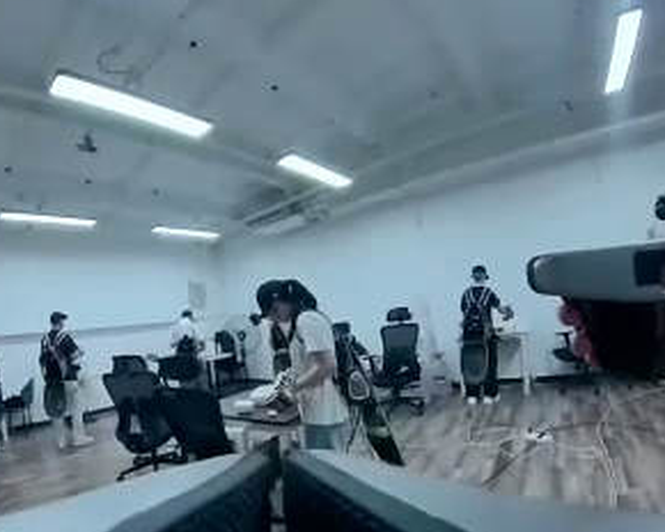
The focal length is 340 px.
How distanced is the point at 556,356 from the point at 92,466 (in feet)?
17.54

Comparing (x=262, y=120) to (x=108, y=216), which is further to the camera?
(x=108, y=216)

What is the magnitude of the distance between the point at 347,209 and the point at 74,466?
4.78m

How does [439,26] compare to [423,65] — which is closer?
[439,26]

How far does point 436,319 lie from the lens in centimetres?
483.7

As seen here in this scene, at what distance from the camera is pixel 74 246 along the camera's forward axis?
4283 millimetres

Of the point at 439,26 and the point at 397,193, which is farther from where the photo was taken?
the point at 397,193

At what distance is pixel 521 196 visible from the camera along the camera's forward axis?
178.04 inches

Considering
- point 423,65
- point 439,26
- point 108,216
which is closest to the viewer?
point 439,26

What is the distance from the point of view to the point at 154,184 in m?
4.40

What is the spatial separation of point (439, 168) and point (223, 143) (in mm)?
2897

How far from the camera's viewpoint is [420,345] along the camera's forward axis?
482.6 cm

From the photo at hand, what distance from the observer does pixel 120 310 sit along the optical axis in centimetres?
479.4

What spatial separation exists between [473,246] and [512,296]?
2.774 ft

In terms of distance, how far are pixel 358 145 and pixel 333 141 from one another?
0.44 m

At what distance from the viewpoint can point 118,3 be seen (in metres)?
1.81

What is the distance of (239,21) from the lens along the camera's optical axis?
241.2 centimetres

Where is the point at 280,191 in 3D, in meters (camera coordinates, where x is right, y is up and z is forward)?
(-0.808, 1.212, 5.484)

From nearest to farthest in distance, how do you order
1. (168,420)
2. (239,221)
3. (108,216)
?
(168,420), (108,216), (239,221)

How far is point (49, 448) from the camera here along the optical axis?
2776mm

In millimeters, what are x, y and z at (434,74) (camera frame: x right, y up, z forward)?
(1207, 2158, 3719)

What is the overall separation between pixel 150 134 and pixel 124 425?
278.6 centimetres

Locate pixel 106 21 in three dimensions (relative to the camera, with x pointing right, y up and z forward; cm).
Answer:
(-155.0, 184.4, 190.2)
